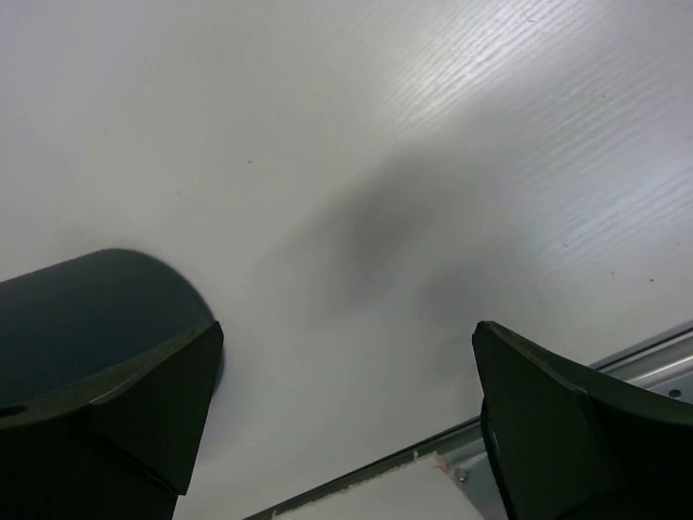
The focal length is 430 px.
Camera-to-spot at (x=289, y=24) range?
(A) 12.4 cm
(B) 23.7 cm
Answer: B
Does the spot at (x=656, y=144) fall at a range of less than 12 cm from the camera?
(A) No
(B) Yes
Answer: A
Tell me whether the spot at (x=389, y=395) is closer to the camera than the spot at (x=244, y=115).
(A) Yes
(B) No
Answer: B
